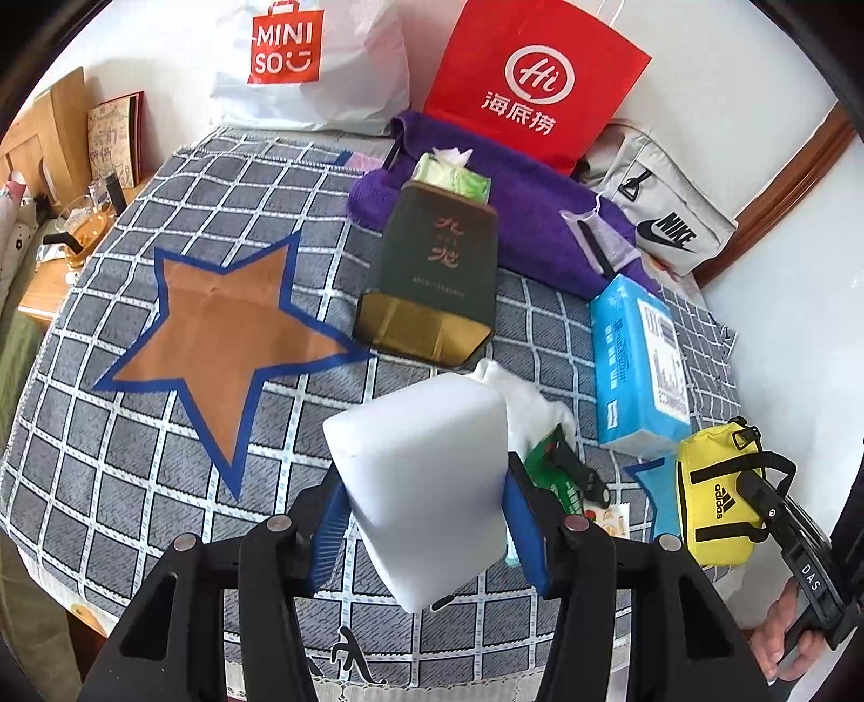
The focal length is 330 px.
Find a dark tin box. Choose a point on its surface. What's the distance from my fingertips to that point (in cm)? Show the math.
Where the fingertips would meet: pixel (426, 461), depth ≈ 13.1 cm
Dark tin box: pixel (432, 287), depth ≈ 18.1 cm
Ahead = object depth - fingertip depth = 18.1 - 13.1 = 5.0 cm
Right of the fingertips ≈ 0.3 cm
Down from the fingertips ≈ -8.4 cm
Straight-line distance = sqrt(ahead^2 + right^2 + down^2) = sqrt(5.0^2 + 0.3^2 + (-8.4)^2) = 9.8 cm
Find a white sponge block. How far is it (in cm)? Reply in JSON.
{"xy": [427, 486], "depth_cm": 8.9}
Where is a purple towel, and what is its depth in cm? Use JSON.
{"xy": [530, 216], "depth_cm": 34.6}
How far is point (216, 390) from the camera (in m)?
0.176
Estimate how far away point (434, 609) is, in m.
0.166
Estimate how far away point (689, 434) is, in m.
0.225
